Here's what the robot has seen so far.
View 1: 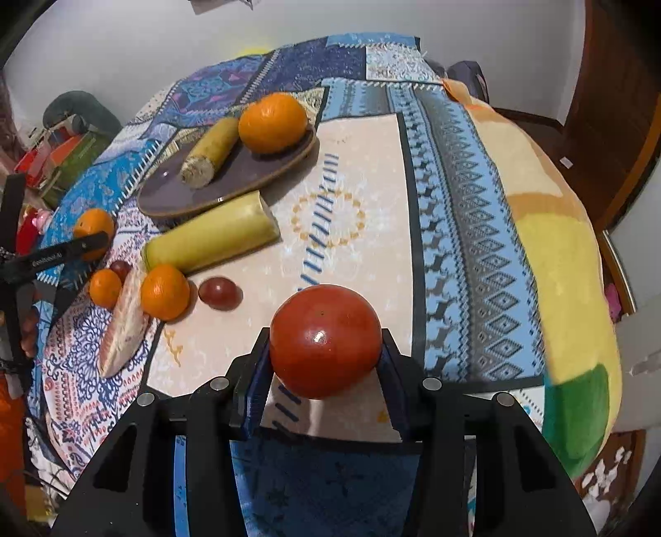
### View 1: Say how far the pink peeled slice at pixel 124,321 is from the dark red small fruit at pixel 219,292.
Approximately 8.2 centimetres.

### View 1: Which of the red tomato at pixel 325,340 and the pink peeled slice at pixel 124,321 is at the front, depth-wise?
The red tomato is in front.

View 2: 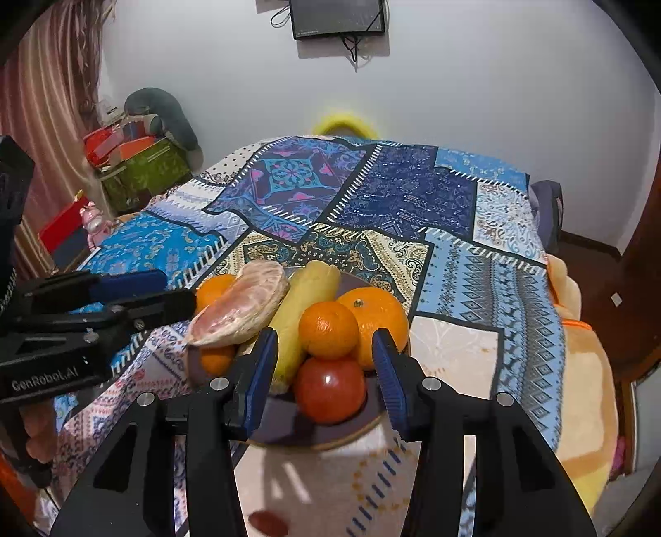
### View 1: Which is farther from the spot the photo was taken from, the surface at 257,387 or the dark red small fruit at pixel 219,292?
That's the dark red small fruit at pixel 219,292.

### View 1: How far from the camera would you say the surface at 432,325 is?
Roughly 13.0 centimetres from the viewpoint.

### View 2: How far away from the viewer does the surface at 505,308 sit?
Roughly 21.6 centimetres from the viewpoint.

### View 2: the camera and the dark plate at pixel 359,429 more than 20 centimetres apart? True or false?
False

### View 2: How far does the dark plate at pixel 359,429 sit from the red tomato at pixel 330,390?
Looks like 3.8 centimetres.

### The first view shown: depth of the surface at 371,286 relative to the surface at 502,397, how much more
That's about 8.9 centimetres.

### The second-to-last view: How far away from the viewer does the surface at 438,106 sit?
I'd say 23.0 centimetres.

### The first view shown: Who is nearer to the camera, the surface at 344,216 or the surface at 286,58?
The surface at 344,216 is closest.

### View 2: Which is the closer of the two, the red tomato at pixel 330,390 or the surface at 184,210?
The closer one is the red tomato at pixel 330,390.

